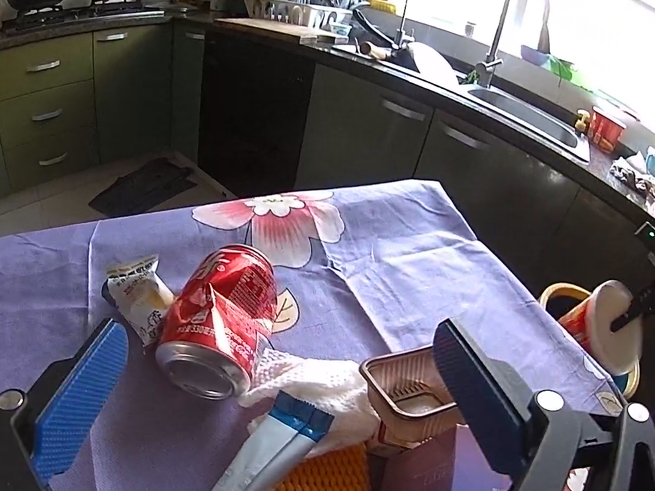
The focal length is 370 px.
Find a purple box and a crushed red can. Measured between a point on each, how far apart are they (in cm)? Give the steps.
Purple box: pixel (440, 489), depth ≈ 13.4 cm
Crushed red can: pixel (217, 329), depth ≈ 21.8 cm
Gap in the image plane ≈ 13.5 cm
Depth gap = 21.8 − 13.4 = 8.4 cm
Total distance = √(gap in the image plane² + depth gap²) = √(13.5² + 8.4²) = 15.9 cm
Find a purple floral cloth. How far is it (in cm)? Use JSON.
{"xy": [373, 264], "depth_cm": 38.1}
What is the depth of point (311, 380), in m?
0.21
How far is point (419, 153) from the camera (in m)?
0.90
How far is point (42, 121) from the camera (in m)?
1.30
